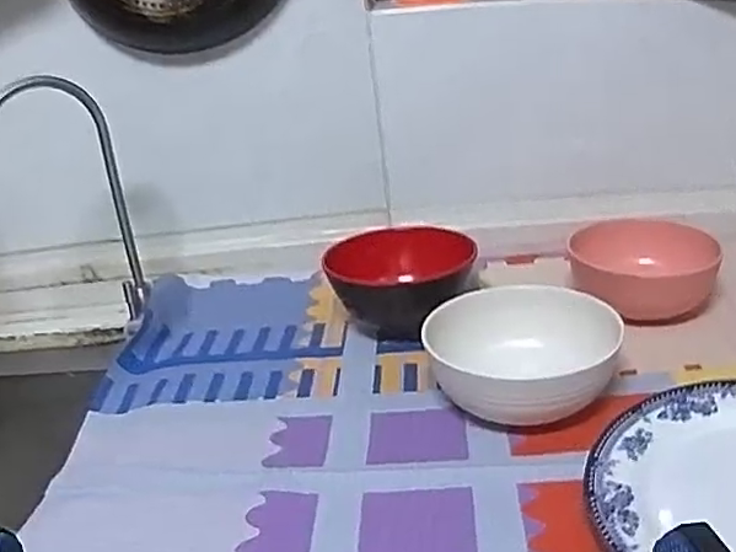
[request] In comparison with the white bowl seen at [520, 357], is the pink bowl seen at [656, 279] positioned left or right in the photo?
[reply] Right
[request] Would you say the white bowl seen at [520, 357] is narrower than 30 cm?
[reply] Yes
